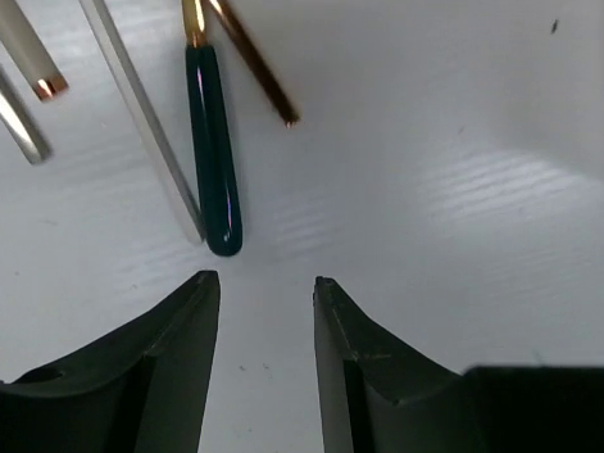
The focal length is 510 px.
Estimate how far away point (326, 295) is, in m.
0.124
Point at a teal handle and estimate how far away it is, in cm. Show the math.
Position in the image: (208, 112)
Edges: (197, 48), (227, 255)
Apparent size = √((227 − 197)² + (255 − 48)²) = 209 px
Real size ≈ 8.1 cm
Depth = focal length × real size ÷ apparent size = 510 × 8.1 ÷ 209 = 19.8 cm
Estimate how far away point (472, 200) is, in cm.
22.0
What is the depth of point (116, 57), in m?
0.179
